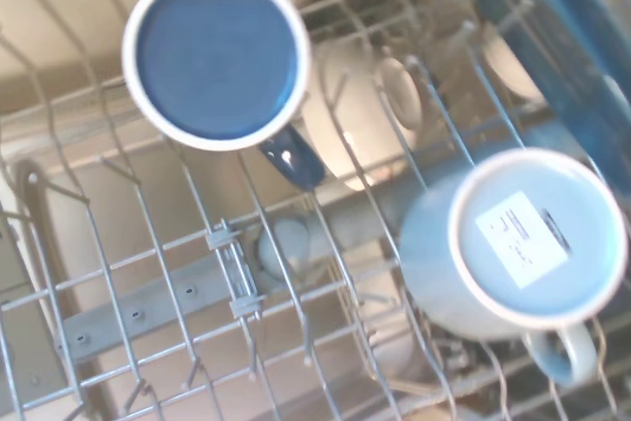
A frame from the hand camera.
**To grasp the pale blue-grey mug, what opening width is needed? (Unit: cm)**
Somewhere near 10.1 cm.

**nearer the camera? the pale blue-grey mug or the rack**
The pale blue-grey mug is the nearer one.

